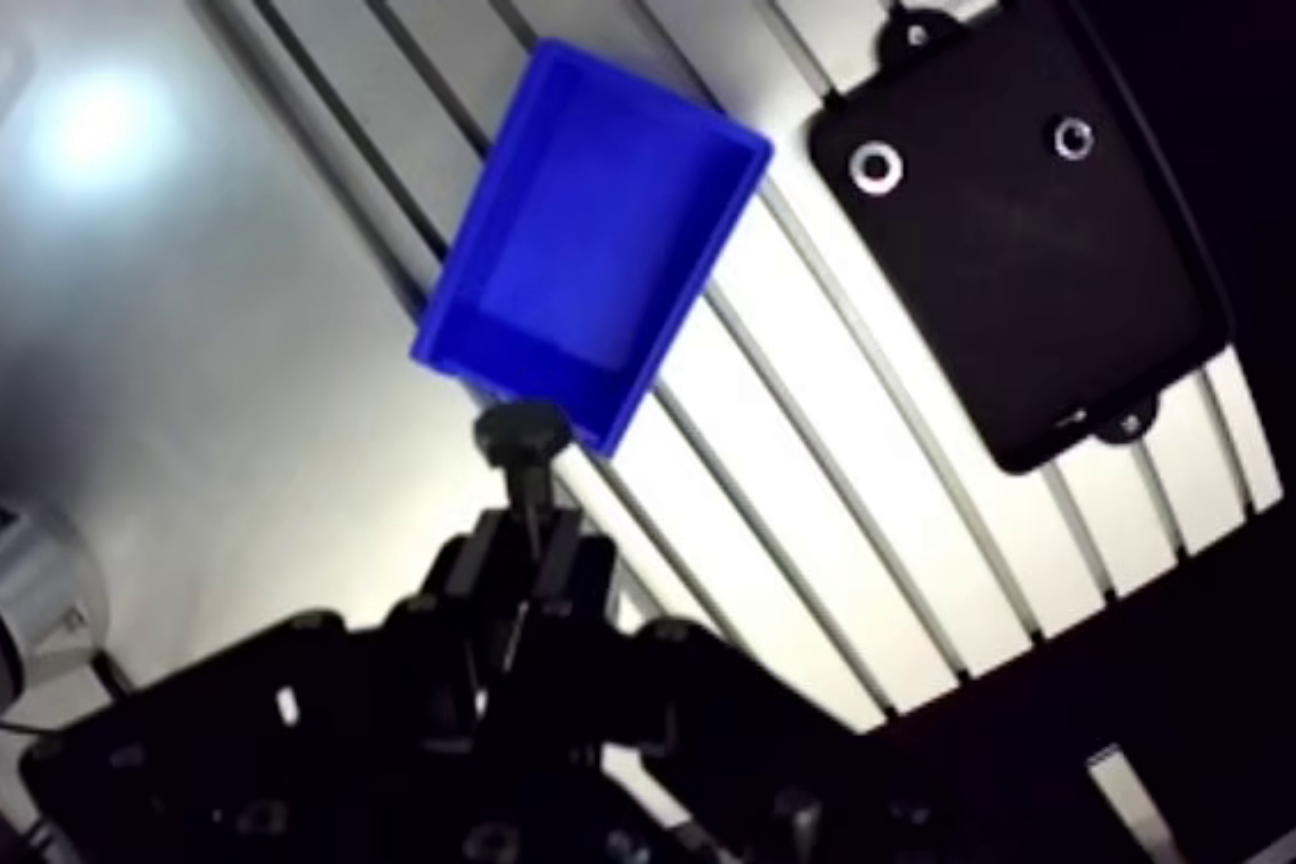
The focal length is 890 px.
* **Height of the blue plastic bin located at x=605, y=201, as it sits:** 6 cm
